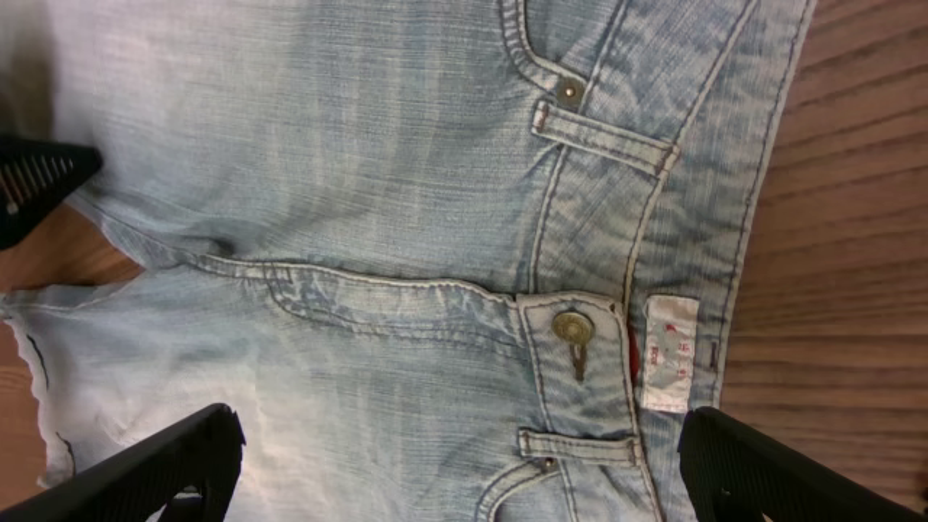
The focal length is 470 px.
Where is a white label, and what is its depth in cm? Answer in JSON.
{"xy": [672, 311], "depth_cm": 18.9}
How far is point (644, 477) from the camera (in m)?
0.208
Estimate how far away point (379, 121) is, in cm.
22.4
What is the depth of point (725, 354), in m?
0.184
